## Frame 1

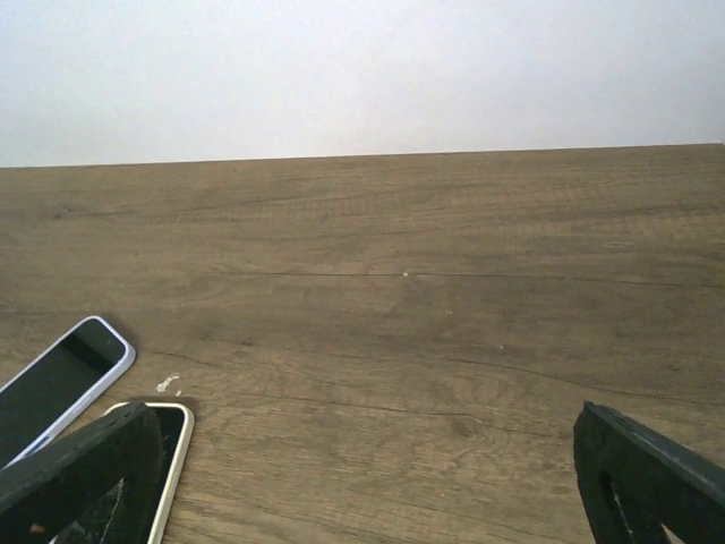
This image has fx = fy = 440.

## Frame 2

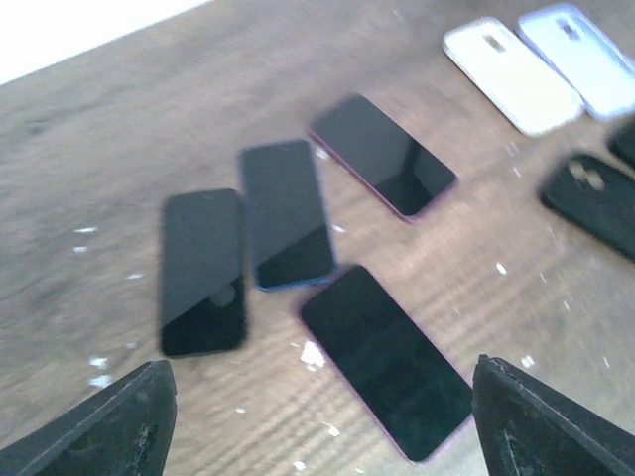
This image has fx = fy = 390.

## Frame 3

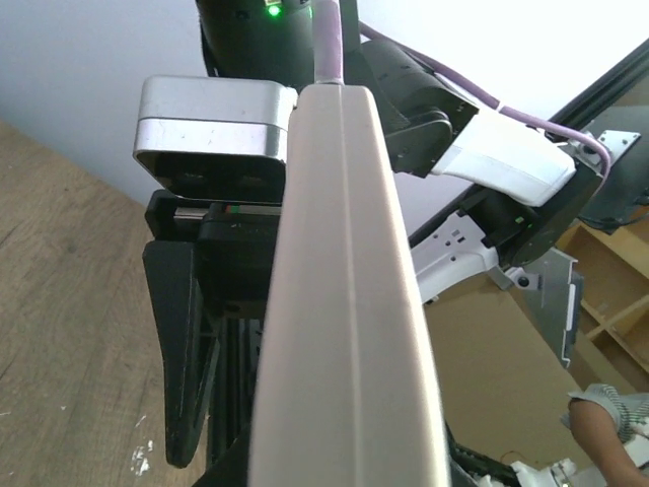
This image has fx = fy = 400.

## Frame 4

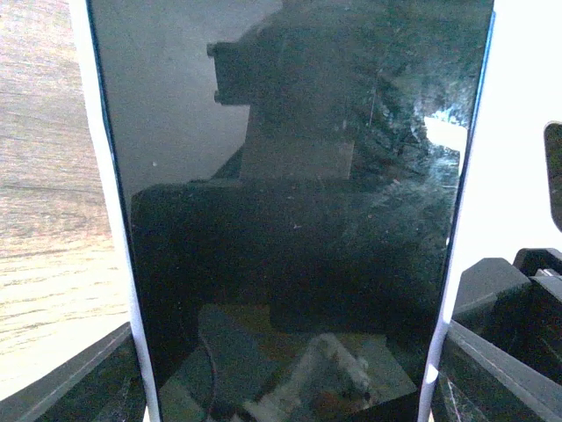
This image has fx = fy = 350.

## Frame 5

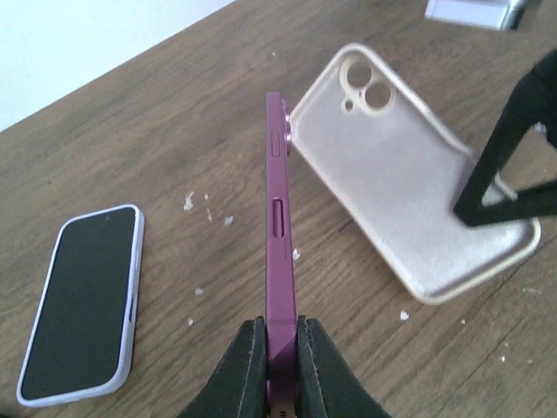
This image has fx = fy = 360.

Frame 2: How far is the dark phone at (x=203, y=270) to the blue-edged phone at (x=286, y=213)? The 3D distance between the dark phone at (x=203, y=270) and the blue-edged phone at (x=286, y=213) comes to 8.6 cm.
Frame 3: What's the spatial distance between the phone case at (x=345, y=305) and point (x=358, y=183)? Measured point to point, the phone case at (x=345, y=305) and point (x=358, y=183) are 2.7 cm apart.
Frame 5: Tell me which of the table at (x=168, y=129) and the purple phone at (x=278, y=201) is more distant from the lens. Between the purple phone at (x=278, y=201) and the table at (x=168, y=129), the one that lies farther from the camera is the table.
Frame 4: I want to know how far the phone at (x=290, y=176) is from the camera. The camera is separated from the phone at (x=290, y=176) by 7.0 cm.
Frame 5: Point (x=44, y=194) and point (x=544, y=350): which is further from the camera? In terms of distance to the camera, between point (x=44, y=194) and point (x=544, y=350) the larger belongs to point (x=44, y=194).
